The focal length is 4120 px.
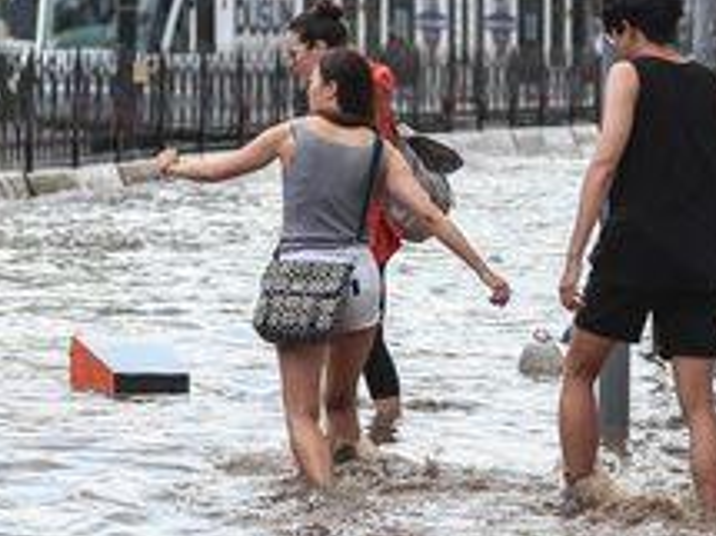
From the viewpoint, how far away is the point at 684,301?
40.0 ft

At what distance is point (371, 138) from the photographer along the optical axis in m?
12.9

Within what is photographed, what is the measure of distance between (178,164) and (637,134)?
1422mm

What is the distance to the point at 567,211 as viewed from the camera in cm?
3699

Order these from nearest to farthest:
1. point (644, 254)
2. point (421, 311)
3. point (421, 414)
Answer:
point (644, 254) < point (421, 414) < point (421, 311)

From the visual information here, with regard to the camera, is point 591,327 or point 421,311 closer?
point 591,327

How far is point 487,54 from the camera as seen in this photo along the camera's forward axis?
61.5 meters

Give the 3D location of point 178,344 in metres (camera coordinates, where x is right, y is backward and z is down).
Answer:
(-0.89, -20.43, 0.38)

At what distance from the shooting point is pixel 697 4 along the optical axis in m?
29.1

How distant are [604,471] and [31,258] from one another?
15346mm

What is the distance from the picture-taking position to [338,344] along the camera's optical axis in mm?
13594

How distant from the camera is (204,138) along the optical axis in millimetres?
48551

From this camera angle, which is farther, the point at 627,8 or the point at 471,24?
the point at 471,24

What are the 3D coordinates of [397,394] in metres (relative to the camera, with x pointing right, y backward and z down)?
(0.15, -15.78, 0.49)

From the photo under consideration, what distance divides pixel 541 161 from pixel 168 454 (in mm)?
37557

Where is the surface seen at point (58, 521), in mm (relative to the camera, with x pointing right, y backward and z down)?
(-919, -12630, 776)

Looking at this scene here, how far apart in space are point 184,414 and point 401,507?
3.64 m

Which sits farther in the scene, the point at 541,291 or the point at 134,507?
the point at 541,291

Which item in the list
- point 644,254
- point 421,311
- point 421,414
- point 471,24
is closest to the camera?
point 644,254

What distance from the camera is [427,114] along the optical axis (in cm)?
5852

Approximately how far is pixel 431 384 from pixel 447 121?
4087 cm

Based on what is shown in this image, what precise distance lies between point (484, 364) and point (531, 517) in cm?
683

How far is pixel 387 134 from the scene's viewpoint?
14233 mm
